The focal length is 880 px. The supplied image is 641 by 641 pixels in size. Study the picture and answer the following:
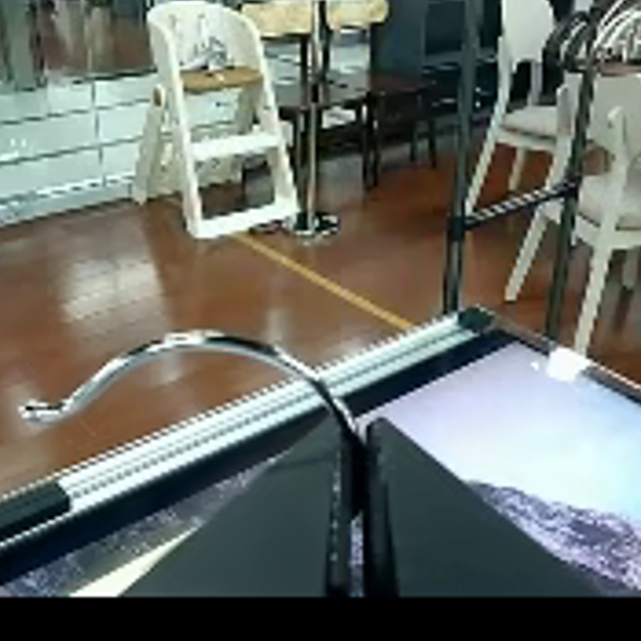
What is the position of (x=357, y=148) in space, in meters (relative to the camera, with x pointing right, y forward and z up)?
(0.168, 4.015, 0.791)

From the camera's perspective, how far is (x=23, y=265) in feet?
10.097

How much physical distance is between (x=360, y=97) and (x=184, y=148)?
2.608ft

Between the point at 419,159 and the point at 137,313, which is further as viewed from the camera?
the point at 419,159

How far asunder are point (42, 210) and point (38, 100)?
43.4cm

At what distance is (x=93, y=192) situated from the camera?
364.4 centimetres

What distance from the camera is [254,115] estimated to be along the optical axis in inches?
131.93

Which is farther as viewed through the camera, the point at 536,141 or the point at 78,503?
the point at 536,141

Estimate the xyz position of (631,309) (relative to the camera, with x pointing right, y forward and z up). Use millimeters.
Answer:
(940, 2654, 33)

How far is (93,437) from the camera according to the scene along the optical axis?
219.2 centimetres

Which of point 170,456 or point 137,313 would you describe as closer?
point 170,456

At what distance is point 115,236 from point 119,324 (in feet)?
2.303

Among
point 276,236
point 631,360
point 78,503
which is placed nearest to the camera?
point 78,503

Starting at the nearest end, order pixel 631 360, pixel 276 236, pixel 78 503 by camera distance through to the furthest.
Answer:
1. pixel 78 503
2. pixel 631 360
3. pixel 276 236

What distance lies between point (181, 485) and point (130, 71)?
10.078ft

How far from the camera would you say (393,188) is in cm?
373.7

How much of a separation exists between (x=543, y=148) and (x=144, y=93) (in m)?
1.709

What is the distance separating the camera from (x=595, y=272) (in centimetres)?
222.4

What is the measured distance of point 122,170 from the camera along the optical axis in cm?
373.0

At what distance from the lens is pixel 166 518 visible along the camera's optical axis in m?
0.887

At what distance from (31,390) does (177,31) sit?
4.419 feet

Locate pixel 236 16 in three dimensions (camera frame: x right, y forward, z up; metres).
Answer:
(-0.293, 3.037, 1.061)

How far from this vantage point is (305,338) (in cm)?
264.0
